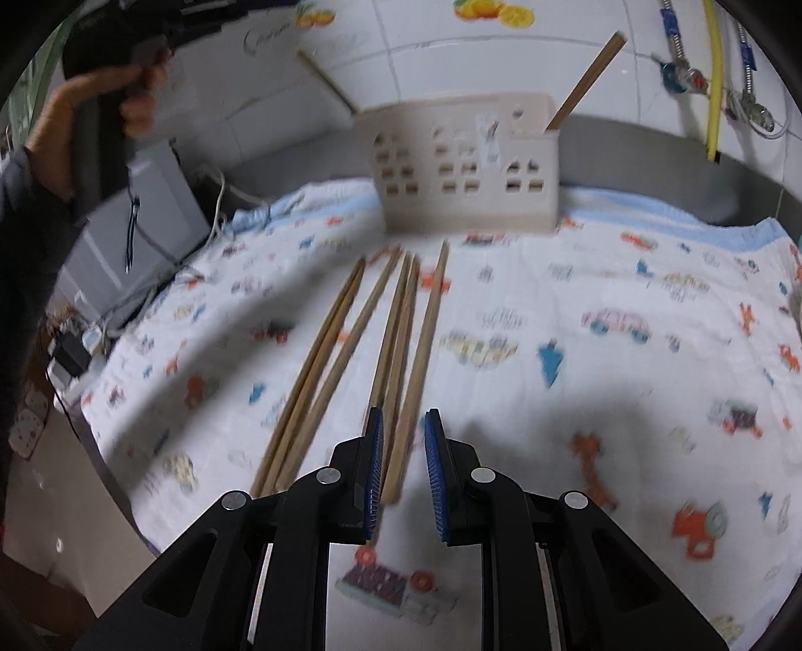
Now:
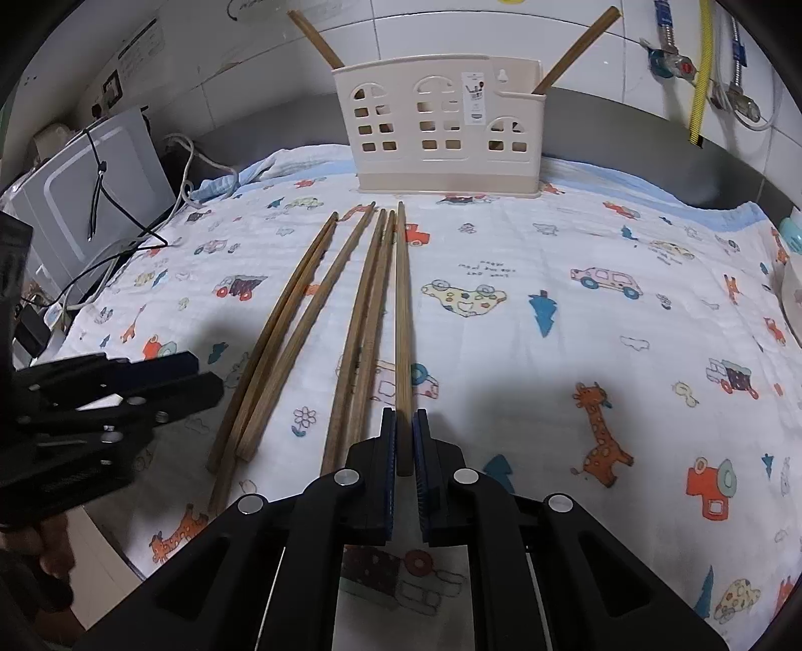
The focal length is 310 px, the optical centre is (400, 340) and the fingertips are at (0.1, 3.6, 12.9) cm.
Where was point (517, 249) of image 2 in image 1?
[531, 295]
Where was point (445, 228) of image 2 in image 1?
[464, 275]
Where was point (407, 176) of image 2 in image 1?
[431, 217]
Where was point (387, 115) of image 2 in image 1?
[407, 159]
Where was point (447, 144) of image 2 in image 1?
[466, 186]
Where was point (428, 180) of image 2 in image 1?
[450, 220]
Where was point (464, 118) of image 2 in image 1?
[480, 161]
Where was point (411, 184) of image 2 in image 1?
[434, 225]
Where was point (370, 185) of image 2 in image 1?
[395, 226]
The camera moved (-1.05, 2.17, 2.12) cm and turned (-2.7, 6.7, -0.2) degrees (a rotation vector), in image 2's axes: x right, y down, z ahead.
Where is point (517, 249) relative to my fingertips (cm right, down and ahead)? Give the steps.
In image 1: (531, 295)
Lens distortion: too large to triangulate
Estimated depth ≈ 20.5 cm
Right of the camera ≈ 8.5 cm
Down from the camera ≈ -6.6 cm
Offset = (right, down, depth) − fingertips = (8.5, -6.6, 20.5) − (0.1, 3.6, 12.9) = (8.4, -10.2, 7.6) cm
Between the fingers? no
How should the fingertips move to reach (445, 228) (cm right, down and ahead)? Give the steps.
In image 1: (464, 275)
Lens distortion: too large to triangulate
Estimated depth ≈ 23.2 cm
Right of the camera ≈ 3.6 cm
Down from the camera ≈ -8.9 cm
Offset = (right, down, depth) − fingertips = (3.6, -8.9, 23.2) − (0.1, 3.6, 12.9) = (3.5, -12.5, 10.3) cm
Between the fingers? no
